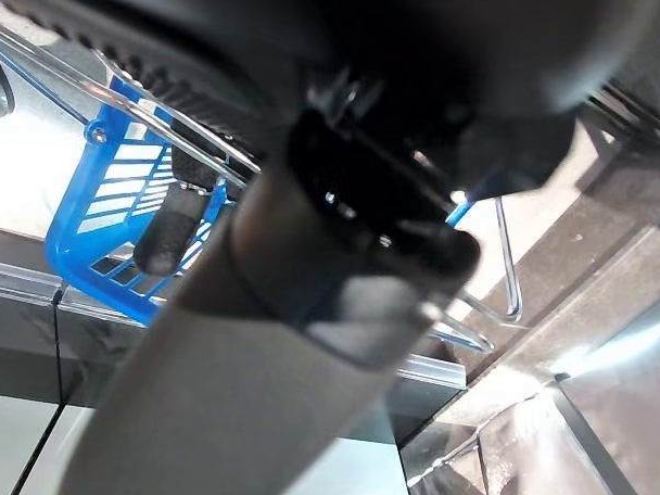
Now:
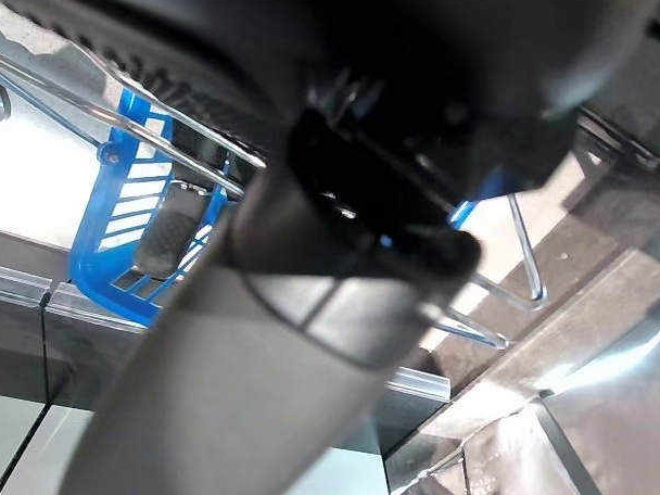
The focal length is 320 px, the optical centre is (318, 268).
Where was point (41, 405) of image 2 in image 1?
[55, 406]
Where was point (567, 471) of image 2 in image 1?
[586, 454]
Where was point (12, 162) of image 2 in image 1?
[17, 158]
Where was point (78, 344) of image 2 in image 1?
[91, 342]
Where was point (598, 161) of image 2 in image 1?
[612, 139]
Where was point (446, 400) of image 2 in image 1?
[462, 386]
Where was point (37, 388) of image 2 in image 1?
[51, 388]
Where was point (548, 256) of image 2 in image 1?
[562, 239]
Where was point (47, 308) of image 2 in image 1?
[59, 306]
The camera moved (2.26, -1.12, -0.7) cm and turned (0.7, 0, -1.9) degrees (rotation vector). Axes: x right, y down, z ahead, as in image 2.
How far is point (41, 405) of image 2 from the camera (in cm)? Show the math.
In image 1: (55, 406)
Lens distortion: small
Corrected for the turn = (55, 406) rotated by (-0.7, 0, 1.9) degrees = (49, 402)
Disparity in x = 49 - 41 = 8 px, too small to triangulate
Depth by eye ≈ 61.9 cm
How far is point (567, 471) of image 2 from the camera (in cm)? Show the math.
In image 1: (586, 454)
Lens distortion: small
Corrected for the turn = (586, 454) rotated by (-0.7, 0, 1.9) degrees = (582, 468)
Disparity in x = 582 - 567 = 15 px
Pixels from centre = 582 - 318 = 264 px
Depth = (focal length * move right - pixels from centre * move ahead) / disparity = (320 * 2.26 - 264 * (-0.7)) / 15 = (723.2 - (-184.8)) / 15 = 908 / 15 = 60.5 cm
